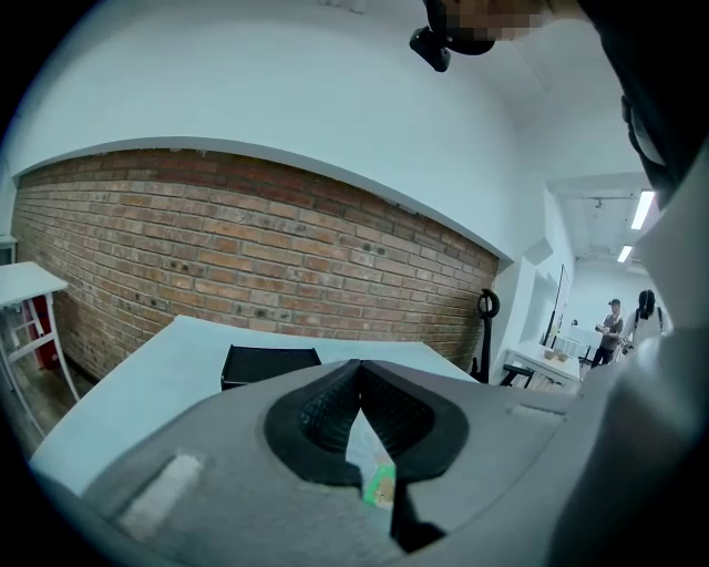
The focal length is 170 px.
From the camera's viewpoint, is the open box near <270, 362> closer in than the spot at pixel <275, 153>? yes
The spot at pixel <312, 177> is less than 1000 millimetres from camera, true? yes
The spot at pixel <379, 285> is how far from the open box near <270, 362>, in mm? ~536 millimetres
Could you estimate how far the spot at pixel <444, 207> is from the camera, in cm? Looks like 65.8 centimetres.
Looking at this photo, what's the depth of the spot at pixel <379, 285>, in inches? It's roughly 29.8 inches from the lens.
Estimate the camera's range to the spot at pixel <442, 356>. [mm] It's 994 millimetres away.
